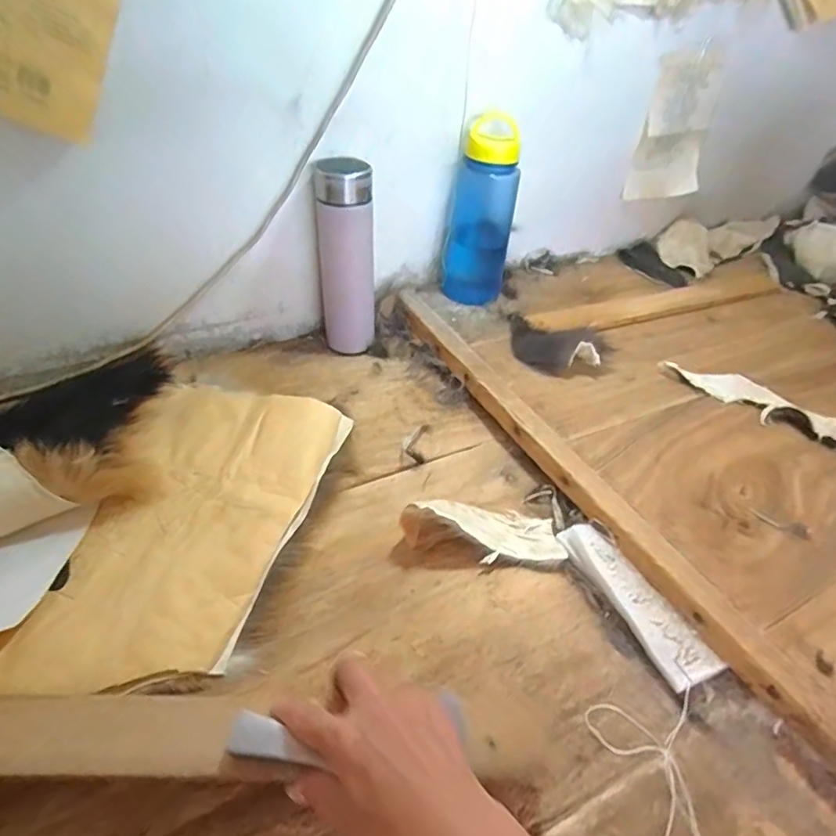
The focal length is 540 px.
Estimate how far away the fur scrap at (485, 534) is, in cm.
49.4
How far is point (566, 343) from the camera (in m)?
0.632
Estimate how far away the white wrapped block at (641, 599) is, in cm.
44.7
